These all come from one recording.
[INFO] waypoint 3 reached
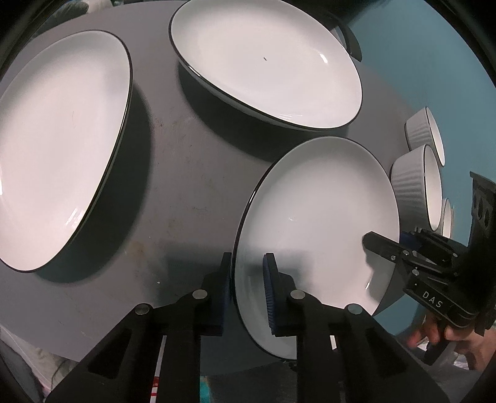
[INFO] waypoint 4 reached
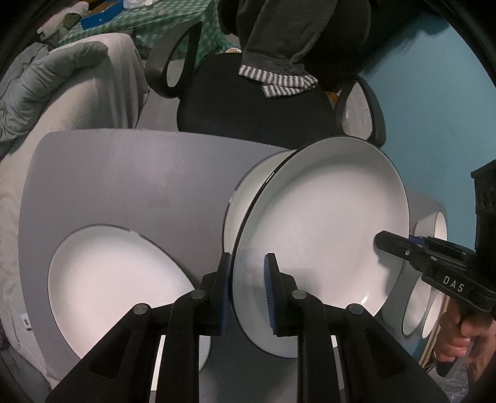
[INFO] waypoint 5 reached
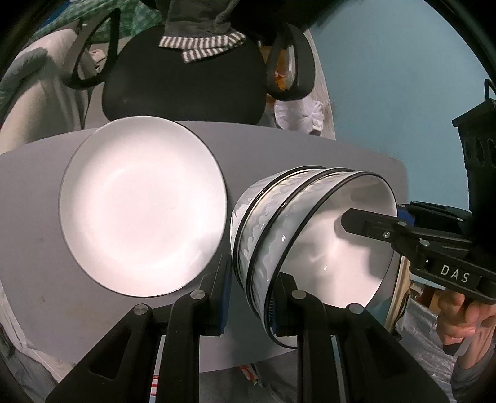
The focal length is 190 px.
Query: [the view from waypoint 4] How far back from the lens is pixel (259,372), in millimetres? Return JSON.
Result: {"result_mm": 165}
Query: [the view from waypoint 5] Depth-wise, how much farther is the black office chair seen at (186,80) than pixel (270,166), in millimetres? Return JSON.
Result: {"result_mm": 157}
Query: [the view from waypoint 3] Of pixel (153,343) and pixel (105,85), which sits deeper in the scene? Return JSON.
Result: {"result": "pixel (105,85)"}
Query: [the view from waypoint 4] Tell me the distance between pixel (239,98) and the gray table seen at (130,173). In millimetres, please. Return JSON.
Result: {"result_mm": 391}
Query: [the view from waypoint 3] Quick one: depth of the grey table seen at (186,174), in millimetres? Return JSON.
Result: {"result_mm": 108}
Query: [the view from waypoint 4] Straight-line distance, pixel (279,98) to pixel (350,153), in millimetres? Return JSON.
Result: {"result_mm": 440}
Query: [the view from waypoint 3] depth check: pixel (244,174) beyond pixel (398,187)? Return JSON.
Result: {"result": false}
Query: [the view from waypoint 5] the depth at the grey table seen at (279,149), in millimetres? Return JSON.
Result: {"result_mm": 219}
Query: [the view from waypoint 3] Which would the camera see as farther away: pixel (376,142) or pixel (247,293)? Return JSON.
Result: {"result": "pixel (376,142)"}
